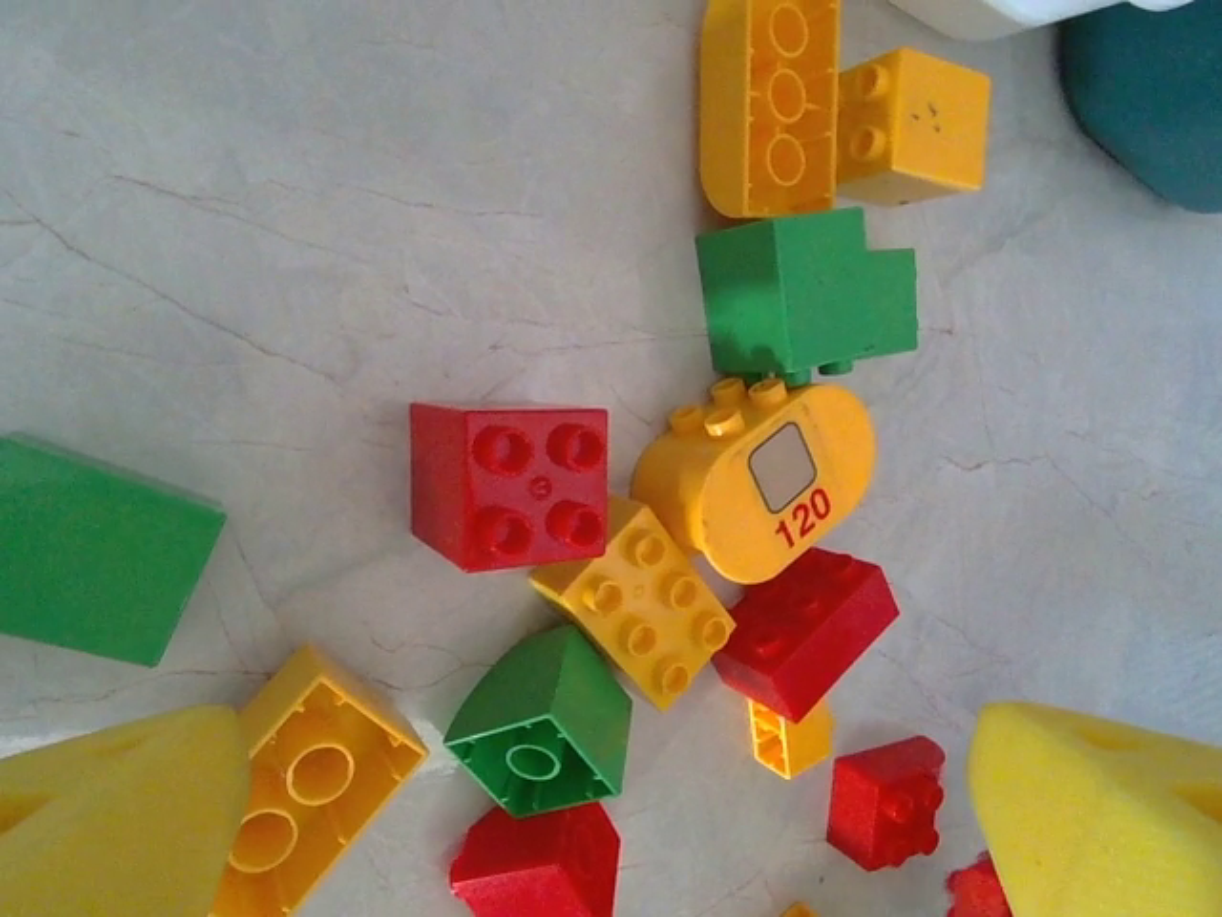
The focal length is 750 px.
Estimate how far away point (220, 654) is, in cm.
16.0
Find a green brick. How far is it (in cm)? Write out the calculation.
Position in the image: (545, 717)
Edge pixels: (493, 667), (611, 795)
Span in the image = √((611 - 493)² + (795 - 667)²) = 174 px
Physical span ≈ 4.2 cm
Distance from the camera = focal length × physical span / span in the image = 750 × 4.2 / 174 = 18.1 cm
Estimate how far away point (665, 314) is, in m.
0.206
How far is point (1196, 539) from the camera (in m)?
0.379
